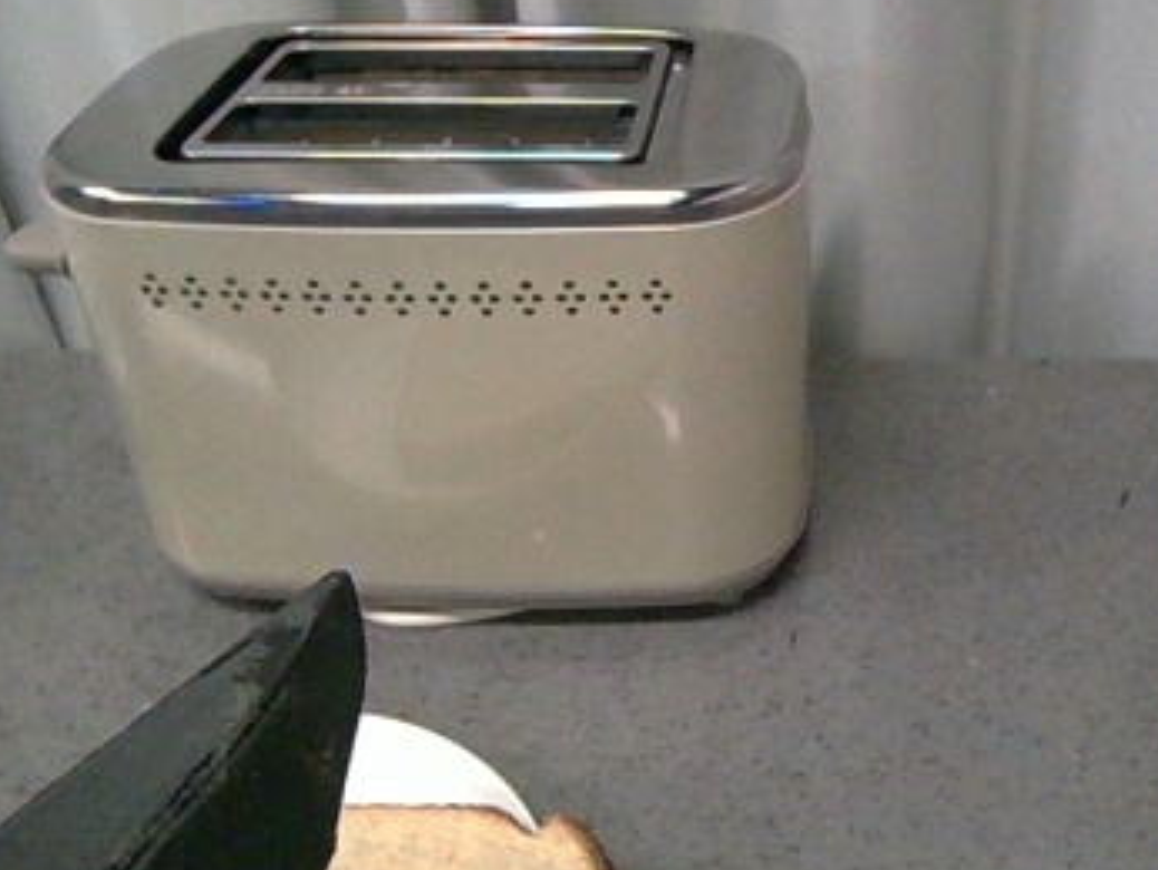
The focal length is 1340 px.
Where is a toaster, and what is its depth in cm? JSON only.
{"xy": [450, 296], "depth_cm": 41.7}
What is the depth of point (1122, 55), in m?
0.59
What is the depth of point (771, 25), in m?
0.61
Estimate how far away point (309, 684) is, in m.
0.09
